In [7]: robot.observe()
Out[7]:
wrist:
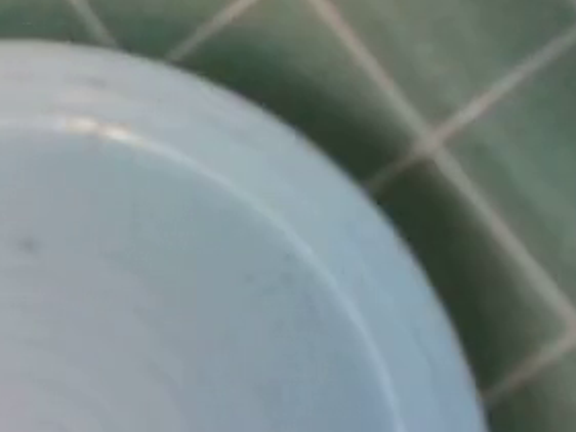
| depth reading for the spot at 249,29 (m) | 0.260 |
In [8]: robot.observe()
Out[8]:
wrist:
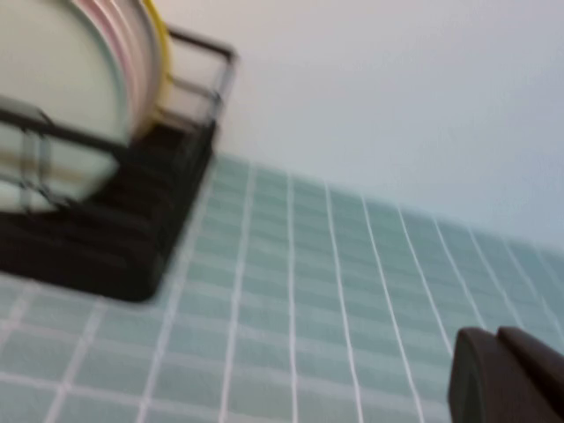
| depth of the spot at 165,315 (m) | 0.415 |
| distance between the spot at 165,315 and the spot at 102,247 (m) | 0.071 |
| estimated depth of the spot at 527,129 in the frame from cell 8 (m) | 0.610 |
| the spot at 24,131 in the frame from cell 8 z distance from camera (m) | 0.352 |
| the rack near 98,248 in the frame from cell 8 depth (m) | 0.398 |
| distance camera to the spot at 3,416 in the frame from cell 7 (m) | 0.249 |
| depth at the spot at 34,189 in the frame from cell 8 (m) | 0.376 |
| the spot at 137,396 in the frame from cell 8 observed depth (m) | 0.350 |
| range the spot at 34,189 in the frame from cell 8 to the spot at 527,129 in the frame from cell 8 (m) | 0.517 |
